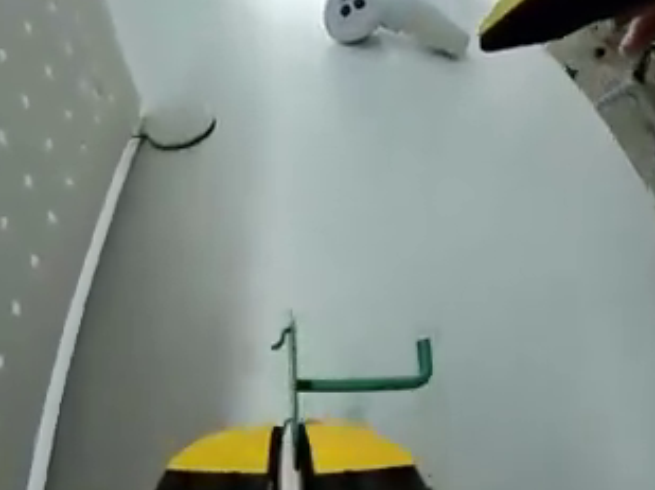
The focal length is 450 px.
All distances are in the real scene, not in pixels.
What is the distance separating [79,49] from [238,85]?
0.477ft

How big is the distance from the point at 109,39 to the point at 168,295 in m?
0.173

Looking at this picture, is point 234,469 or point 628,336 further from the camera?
point 628,336

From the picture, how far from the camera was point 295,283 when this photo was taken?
222mm

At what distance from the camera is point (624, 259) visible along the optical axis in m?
0.220

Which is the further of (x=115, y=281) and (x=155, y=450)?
(x=115, y=281)

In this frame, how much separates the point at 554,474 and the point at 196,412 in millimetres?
159

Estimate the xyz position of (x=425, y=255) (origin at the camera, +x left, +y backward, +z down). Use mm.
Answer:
(-51, -230, 6)

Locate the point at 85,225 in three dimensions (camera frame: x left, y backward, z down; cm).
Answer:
(13.4, -22.4, -0.9)

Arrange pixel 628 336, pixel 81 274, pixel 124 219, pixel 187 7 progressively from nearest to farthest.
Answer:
pixel 628 336
pixel 81 274
pixel 124 219
pixel 187 7

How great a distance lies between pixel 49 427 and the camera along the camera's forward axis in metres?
0.168

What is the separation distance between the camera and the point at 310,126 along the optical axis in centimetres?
29.7

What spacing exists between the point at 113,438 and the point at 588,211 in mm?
286

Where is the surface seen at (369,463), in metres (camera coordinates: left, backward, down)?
(-0.009, -0.084, 0.044)

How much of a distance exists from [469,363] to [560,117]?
214 millimetres

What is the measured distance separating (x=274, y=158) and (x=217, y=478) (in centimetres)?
22.5

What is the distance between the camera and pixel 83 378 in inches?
7.47

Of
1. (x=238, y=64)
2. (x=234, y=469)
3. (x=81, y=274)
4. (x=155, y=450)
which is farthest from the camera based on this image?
(x=238, y=64)

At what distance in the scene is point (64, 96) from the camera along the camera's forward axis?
196 mm

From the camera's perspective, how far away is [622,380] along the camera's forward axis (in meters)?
0.178

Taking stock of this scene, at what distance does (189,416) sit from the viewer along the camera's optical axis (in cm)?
18.1

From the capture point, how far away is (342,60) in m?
0.350
